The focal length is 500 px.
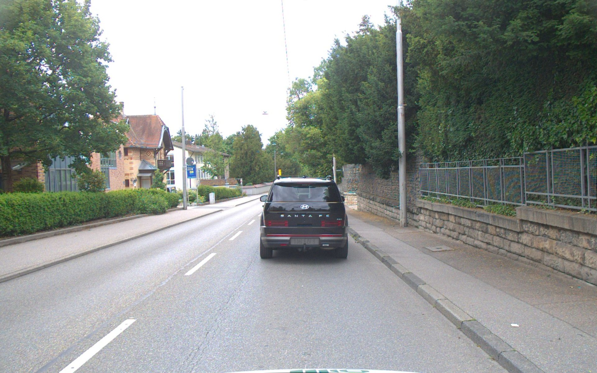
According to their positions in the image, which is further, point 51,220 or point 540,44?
point 51,220

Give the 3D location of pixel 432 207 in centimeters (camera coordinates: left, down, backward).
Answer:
(-362, 64, -1402)

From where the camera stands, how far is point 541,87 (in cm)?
786

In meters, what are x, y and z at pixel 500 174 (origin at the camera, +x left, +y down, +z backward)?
(-3.96, -0.17, -10.10)

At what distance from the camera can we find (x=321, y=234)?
387 inches

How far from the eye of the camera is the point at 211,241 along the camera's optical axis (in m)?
14.8

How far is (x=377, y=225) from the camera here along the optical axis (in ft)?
59.7

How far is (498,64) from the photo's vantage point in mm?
8008

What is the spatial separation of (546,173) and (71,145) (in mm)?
20171

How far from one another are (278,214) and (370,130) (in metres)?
11.2

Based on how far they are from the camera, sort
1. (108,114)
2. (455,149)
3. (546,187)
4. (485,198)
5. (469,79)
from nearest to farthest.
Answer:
(546,187), (469,79), (485,198), (455,149), (108,114)

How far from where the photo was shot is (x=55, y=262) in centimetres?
1174

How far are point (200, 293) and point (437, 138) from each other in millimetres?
8627

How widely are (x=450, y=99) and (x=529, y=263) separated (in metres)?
5.42

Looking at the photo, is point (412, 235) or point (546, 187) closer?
point (546, 187)

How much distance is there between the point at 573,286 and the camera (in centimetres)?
670

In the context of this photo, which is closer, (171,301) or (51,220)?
(171,301)

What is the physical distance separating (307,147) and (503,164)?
44.4 meters

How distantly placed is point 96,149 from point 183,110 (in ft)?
53.6

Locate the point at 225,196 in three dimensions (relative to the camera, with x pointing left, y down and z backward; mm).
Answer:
(9777, 1610, -62769)

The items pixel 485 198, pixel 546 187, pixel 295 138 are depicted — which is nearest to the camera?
pixel 546 187

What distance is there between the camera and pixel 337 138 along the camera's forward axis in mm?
24484

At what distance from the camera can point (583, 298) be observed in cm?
599
